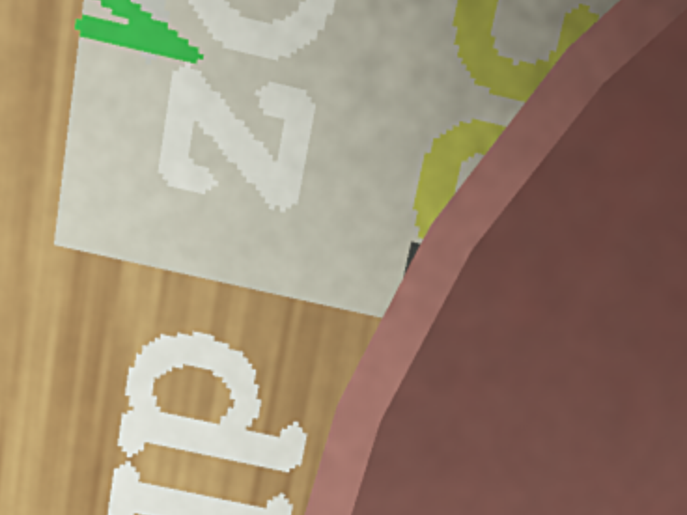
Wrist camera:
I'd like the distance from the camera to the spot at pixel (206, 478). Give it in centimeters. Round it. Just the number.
10
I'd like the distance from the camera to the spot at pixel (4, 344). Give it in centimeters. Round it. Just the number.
10
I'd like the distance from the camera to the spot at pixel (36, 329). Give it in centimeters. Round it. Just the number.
10
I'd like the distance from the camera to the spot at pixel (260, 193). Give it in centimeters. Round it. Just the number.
9
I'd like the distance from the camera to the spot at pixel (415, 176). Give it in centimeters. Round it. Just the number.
9
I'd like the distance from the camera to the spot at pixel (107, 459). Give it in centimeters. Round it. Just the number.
10
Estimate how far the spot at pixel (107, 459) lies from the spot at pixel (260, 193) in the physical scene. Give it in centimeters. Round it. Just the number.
3
